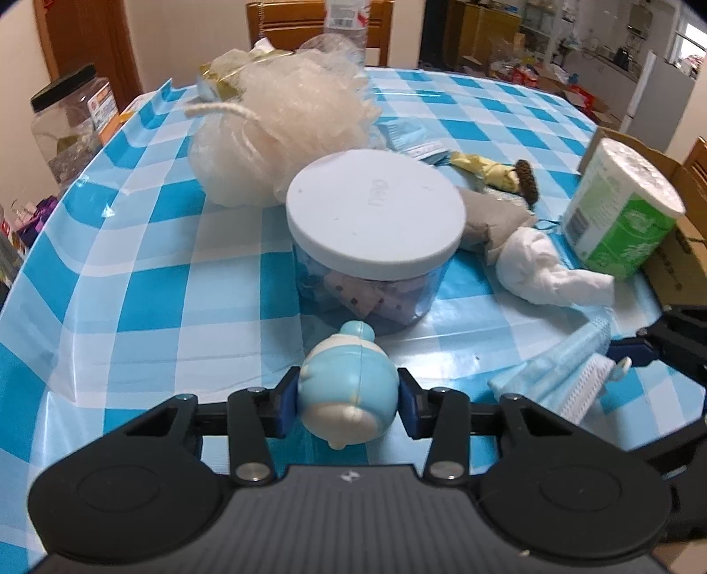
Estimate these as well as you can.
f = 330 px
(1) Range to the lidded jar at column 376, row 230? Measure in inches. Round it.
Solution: That's 6 inches.
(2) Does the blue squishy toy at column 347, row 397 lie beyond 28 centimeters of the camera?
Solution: No.
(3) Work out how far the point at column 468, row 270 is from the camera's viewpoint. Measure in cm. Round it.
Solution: It's roughly 24 centimeters from the lens.
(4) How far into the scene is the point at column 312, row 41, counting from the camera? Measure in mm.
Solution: The point at column 312, row 41 sits about 196 millimeters away.
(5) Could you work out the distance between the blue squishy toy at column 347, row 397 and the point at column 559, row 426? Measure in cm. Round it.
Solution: About 7 centimeters, straight-line.
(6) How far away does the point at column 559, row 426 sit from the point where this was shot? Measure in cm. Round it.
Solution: Maybe 7 centimeters.
